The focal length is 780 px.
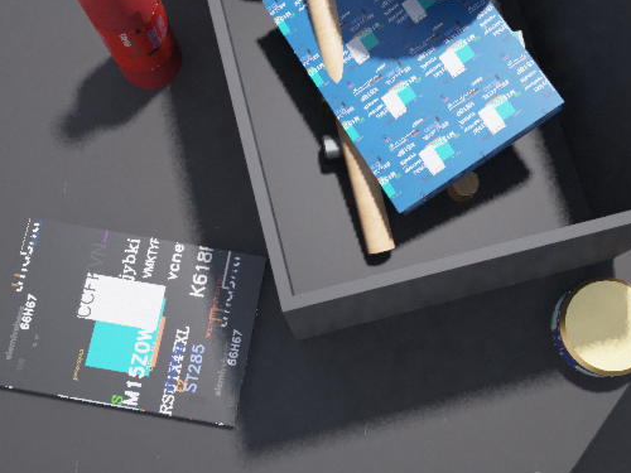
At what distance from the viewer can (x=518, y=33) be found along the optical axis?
714 millimetres

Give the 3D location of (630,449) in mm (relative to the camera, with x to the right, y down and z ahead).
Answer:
(520, 351, 1277)

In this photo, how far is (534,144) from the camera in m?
0.729

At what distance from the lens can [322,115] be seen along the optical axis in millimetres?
738

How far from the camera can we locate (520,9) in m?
0.759

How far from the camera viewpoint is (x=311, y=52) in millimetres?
688

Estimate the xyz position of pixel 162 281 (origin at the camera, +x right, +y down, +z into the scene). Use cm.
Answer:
(-13.6, 4.0, 70.1)

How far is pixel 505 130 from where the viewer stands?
0.631m

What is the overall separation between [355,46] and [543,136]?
0.203 metres

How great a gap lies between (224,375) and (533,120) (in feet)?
1.113

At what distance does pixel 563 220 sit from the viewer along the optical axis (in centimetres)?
71.3

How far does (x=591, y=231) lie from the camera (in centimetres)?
49.0

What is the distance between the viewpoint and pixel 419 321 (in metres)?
0.699

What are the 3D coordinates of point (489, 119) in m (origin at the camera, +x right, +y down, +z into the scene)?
(0.143, -0.097, 0.636)
